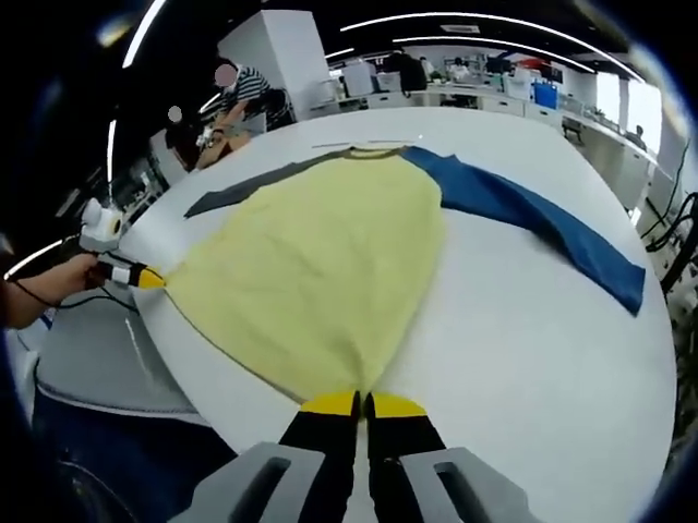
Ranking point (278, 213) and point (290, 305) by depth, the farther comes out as point (278, 213).
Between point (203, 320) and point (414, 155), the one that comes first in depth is point (203, 320).
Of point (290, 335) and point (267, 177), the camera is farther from point (267, 177).
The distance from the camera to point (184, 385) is 16.3 cm.
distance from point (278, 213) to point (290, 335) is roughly 18.7 cm
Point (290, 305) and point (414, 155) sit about 28.3 cm from each other.
